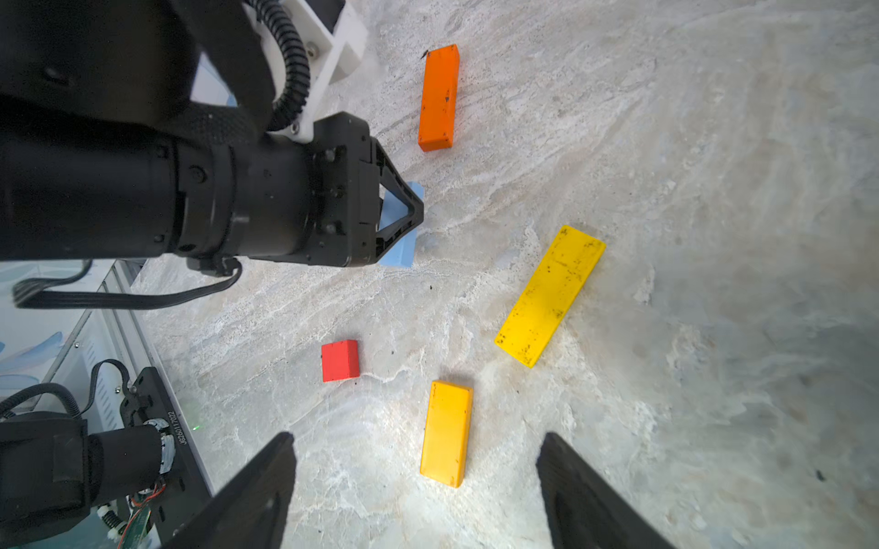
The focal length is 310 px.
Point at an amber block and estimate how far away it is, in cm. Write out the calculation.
Pixel: (446, 434)
Endpoints: (424, 431), (468, 436)
Size in pixels = sqrt((468 - 424)^2 + (436 - 431)^2) = 44 px
Physical size: about 3.1 cm
Distance = focal length * physical size / size in pixels = 310 * 3.1 / 44 = 21.8 cm
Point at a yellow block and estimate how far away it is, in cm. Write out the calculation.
Pixel: (550, 294)
Endpoints: (512, 356), (586, 234)
Size in pixels = sqrt((586 - 512)^2 + (356 - 234)^2) = 143 px
Physical size: about 9.0 cm
Distance = focal length * physical size / size in pixels = 310 * 9.0 / 143 = 19.5 cm
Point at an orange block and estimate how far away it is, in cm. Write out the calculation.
Pixel: (439, 97)
Endpoints: (434, 150), (443, 47)
Size in pixels = sqrt((443 - 434)^2 + (150 - 47)^2) = 103 px
Physical size: about 9.2 cm
Distance = focal length * physical size / size in pixels = 310 * 9.2 / 103 = 27.7 cm
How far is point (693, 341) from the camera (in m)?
0.18
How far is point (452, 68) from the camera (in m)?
0.27
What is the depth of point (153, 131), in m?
0.10
